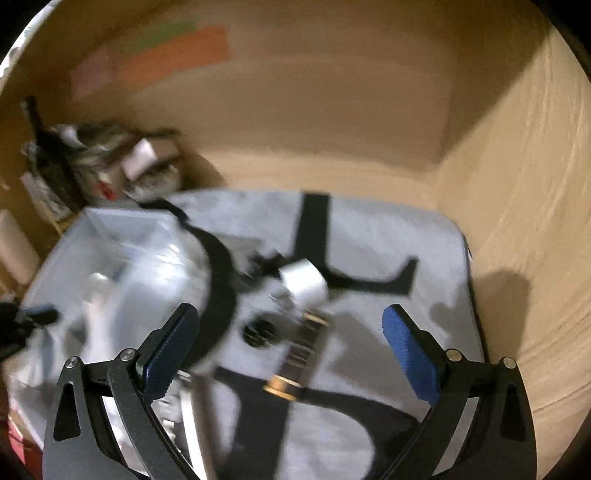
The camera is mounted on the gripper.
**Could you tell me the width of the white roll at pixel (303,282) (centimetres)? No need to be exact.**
3

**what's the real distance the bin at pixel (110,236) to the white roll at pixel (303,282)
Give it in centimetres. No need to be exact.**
26

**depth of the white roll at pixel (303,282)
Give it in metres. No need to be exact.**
0.19

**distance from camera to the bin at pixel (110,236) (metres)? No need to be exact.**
0.24

